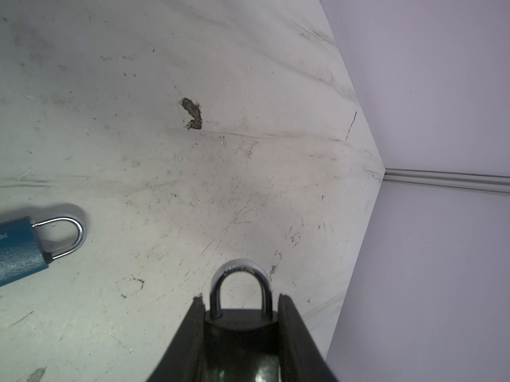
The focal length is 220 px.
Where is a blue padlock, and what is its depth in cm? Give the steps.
Location: (0, 253)
Opposite edges: (11, 221), (32, 273)
Size in pixels = √((32 - 11)² + (273 - 221)²) = 56 px
True size ≈ 3.6 cm
Depth = focal length · true size / size in pixels = 220 · 3.6 / 56 = 14.1 cm
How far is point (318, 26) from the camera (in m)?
0.342
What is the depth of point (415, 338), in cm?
50.6
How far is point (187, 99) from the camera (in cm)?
21.9
